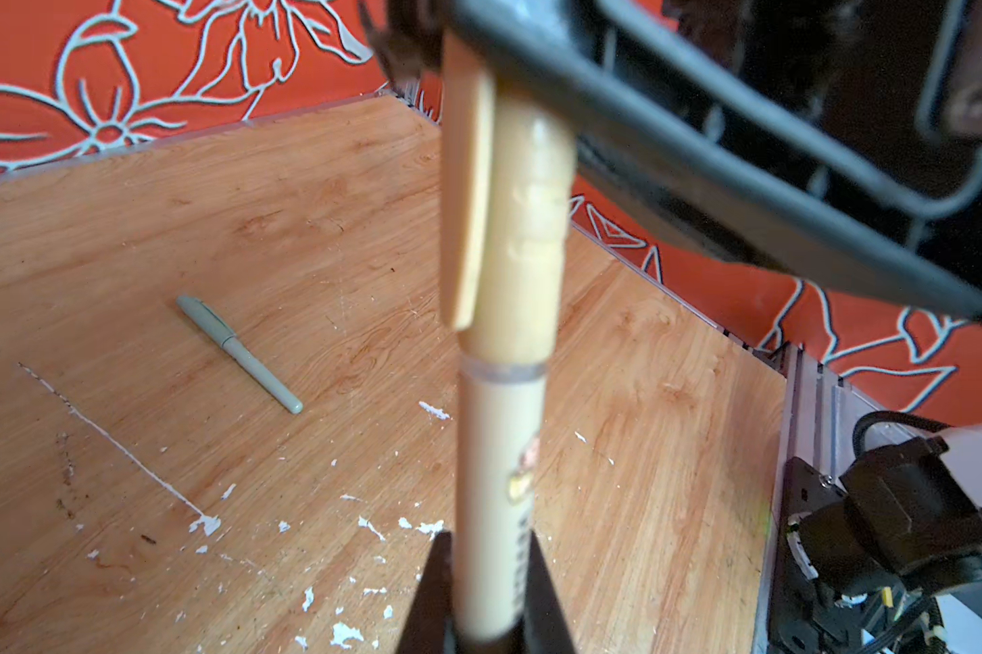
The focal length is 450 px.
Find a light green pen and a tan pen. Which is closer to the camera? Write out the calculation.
Light green pen: at (201, 314), depth ≈ 37.1 cm
Tan pen: at (507, 142), depth ≈ 4.9 cm
Compare the depths: 4.9 < 37.1
Answer: tan pen
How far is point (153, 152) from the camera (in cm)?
48.9
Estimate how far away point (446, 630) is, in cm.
7.1
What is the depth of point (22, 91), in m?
0.41
